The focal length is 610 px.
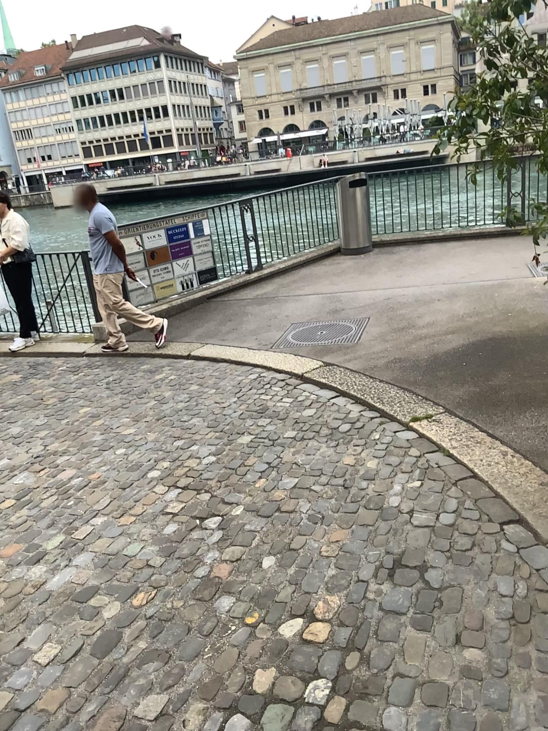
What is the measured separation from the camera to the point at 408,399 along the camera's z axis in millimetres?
4176

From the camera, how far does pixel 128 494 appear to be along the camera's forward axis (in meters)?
3.36

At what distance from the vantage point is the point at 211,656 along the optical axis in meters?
2.11

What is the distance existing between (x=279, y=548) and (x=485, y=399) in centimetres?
191

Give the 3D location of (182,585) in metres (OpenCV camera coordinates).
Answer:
(-0.37, 0.94, 2.51)

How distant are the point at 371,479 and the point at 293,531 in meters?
0.59

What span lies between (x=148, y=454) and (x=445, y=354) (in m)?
2.42

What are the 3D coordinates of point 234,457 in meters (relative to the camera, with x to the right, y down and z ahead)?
(-0.23, 0.60, 3.68)

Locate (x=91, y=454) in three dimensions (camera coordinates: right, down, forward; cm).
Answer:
(-118, 63, 396)

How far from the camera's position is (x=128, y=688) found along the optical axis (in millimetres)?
2018

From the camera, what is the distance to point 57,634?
7.60ft

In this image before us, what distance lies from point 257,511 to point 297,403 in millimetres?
1549

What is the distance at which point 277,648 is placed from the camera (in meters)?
2.11

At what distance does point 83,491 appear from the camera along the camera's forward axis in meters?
3.45

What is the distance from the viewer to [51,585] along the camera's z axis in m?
2.62

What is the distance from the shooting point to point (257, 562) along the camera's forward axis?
102 inches
